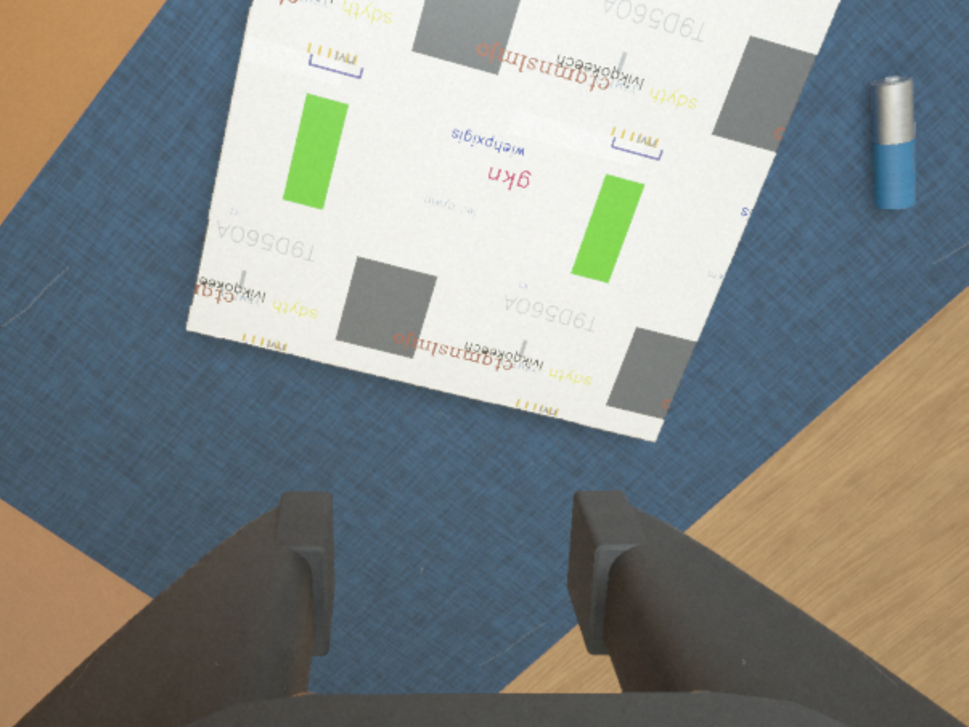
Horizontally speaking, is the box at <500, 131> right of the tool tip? yes
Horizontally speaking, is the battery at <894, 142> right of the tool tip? yes
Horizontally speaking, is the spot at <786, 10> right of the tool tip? yes
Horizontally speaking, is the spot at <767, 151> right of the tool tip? yes
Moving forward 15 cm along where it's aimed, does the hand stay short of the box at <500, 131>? yes
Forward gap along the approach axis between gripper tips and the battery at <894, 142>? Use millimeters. To be level with the battery at <894, 142>, the gripper must still advance 208 mm.
